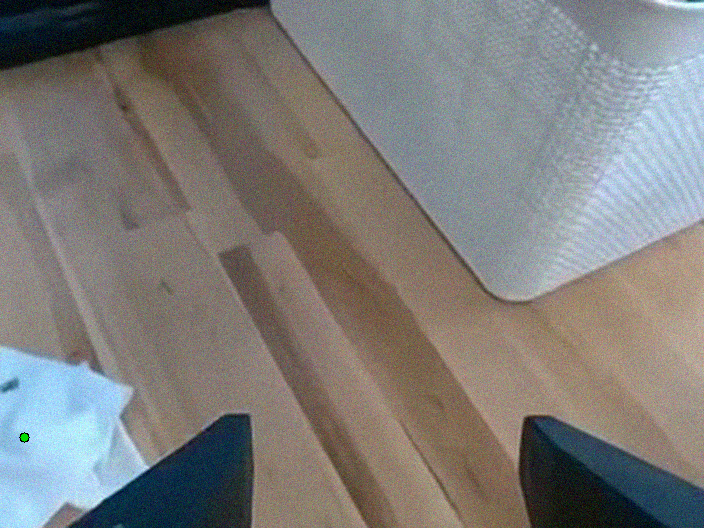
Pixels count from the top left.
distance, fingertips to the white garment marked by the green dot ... 0.289 m
